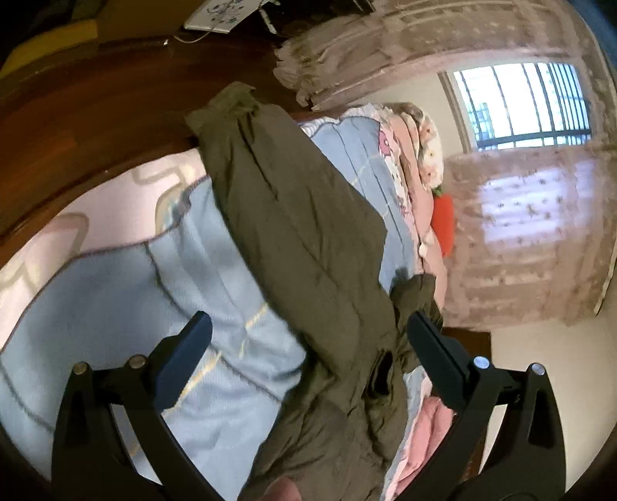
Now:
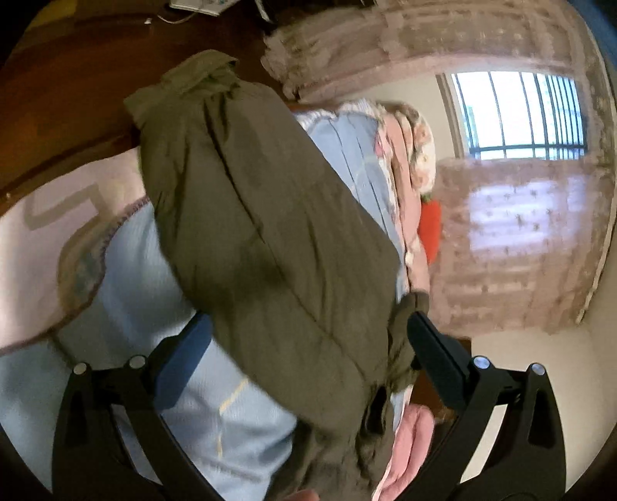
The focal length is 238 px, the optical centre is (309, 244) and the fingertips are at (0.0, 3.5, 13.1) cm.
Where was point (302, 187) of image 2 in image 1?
[305, 171]
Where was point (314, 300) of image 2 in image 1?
[314, 246]
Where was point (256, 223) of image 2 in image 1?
[274, 191]
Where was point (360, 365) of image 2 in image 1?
[355, 305]
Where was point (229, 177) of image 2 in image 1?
[256, 164]
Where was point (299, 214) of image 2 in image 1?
[303, 189]
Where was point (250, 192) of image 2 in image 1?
[269, 173]
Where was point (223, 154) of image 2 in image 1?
[252, 151]
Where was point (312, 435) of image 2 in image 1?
[318, 365]
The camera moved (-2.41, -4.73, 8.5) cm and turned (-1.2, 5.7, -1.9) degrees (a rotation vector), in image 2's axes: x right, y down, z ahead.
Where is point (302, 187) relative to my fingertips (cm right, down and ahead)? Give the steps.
In image 1: (305, 171)
Lens distortion: too large to triangulate
Estimated depth ≈ 18.4 cm
Right of the camera ≈ -0.5 cm
Down from the camera ≈ -4.6 cm
From the fingertips = (right, down, depth) − fingertips = (-0.5, -4.6, 18.4) − (0.0, 3.5, 13.1) = (-0.5, -8.1, 5.3) cm
Would the fingertips close on that exact spot? no
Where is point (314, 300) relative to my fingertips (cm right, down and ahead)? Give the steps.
In image 1: (314, 246)
Lens distortion: small
Without the rotation = (314, 246) rotated by (1.2, -5.7, 1.9) degrees = (290, 241)
Shift in y = 241 − 300 = -59 px
Pixels from centre = 241 − 244 = -3 px
Depth = (focal length × move down − pixels from centre × move ahead) ÷ shift = (238 × (-4.73) − (-3) × 8.5) ÷ (-59) = (-1125.74 − (-25.5)) ÷ (-59) = -1100.24 ÷ (-59) = 18.6 cm
Right of the camera = (x − centre x) × depth ÷ focal length = (314 − 309) × 18.6 ÷ 238 = 0.4 cm
Down from the camera = (y − centre y) × depth ÷ focal length = (300 − 244) × 18.6 ÷ 238 = 4.4 cm
From the fingertips = (right, down, depth) − fingertips = (0.4, 4.4, 18.6) − (0.0, 3.5, 13.1) = (0.4, 0.9, 5.5) cm
Would the fingertips close on that exact spot? no
